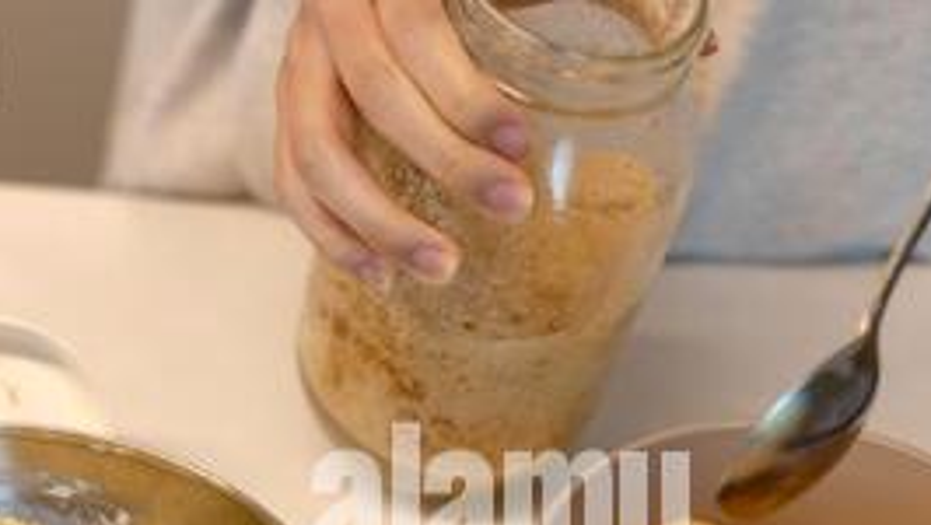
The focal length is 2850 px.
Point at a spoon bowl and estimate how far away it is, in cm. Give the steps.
Pixel: (803, 435)
Endpoints: (733, 516), (876, 341)
Size in pixels = sqrt((876 - 733)**2 + (516 - 341)**2) = 226 px
Actual size ~ 6.3 cm
Depth = focal length * actual size / size in pixels = 2850 * 6.3 / 226 = 79.4 cm
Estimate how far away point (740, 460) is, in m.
0.80
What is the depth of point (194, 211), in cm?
96.0
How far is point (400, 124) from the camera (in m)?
0.76
